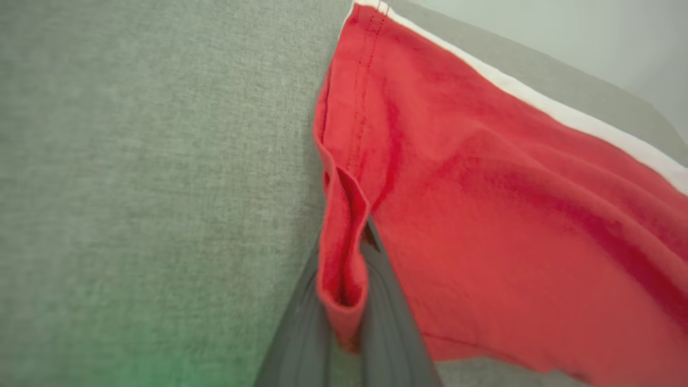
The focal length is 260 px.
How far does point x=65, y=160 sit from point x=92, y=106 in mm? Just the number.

22

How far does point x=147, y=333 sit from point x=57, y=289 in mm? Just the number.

27

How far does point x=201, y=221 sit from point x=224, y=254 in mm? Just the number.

14

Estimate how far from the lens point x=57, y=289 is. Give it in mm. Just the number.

67

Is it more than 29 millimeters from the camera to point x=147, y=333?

yes

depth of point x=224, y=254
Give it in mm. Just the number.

85

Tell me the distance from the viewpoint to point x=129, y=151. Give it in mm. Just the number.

86

